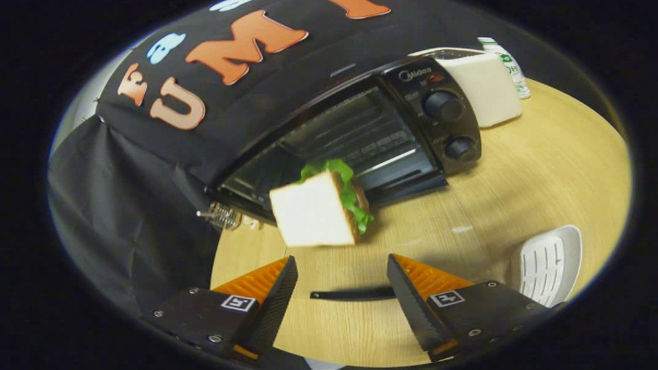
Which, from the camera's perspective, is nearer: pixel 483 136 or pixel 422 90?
pixel 422 90

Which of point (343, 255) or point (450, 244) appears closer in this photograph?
point (450, 244)

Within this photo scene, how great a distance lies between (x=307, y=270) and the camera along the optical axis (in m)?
0.321

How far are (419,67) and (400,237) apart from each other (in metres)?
0.230

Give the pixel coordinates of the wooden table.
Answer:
(524,170)

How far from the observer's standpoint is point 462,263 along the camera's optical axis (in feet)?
0.565

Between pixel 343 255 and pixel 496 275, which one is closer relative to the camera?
pixel 496 275

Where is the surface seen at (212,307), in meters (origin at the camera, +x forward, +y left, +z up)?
(0.063, 0.054, -0.063)

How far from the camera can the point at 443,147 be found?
0.203 metres

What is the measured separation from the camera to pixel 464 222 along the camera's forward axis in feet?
0.652

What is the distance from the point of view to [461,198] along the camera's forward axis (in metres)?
0.219

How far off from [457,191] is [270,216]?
0.311 m

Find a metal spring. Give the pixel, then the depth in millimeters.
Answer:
(220, 214), 656 millimeters

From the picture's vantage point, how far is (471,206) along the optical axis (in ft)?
0.666

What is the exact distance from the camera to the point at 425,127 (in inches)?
7.38

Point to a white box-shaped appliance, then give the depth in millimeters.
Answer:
(485, 88), 194 millimeters

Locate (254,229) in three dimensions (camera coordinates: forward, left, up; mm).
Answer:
(568, 227, -153)

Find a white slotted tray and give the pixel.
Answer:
[545,265]

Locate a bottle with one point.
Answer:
(510, 65)

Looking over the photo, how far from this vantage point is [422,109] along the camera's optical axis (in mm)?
170

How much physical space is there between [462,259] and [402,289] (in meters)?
0.131

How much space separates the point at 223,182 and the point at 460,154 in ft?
1.084

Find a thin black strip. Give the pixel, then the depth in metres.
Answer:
(352,294), 0.240 metres
